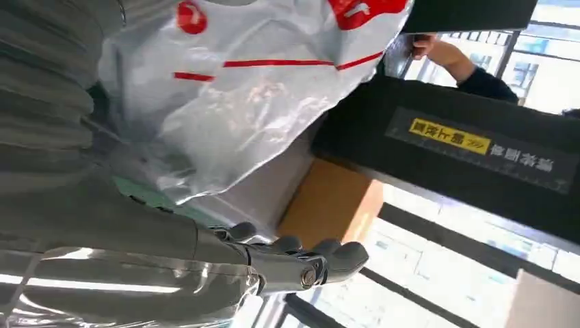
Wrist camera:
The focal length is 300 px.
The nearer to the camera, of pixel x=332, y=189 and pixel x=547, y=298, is pixel x=332, y=189.
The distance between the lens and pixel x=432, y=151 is 371 millimeters.
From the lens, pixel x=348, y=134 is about 416 millimeters away.
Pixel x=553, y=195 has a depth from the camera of 312 millimeters.
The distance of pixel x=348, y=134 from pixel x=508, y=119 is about 194 millimeters.
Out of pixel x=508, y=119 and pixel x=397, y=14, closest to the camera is pixel x=397, y=14.
